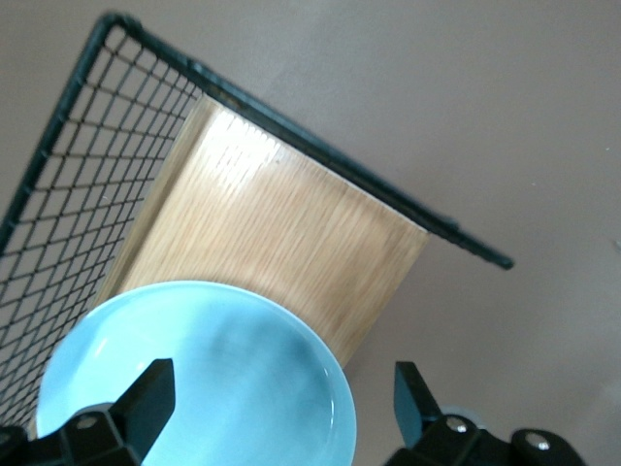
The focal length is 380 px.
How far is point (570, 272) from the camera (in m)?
0.390
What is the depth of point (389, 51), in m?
0.352
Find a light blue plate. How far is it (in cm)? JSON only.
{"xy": [264, 395], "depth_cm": 22.6}
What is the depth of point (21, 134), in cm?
36.0
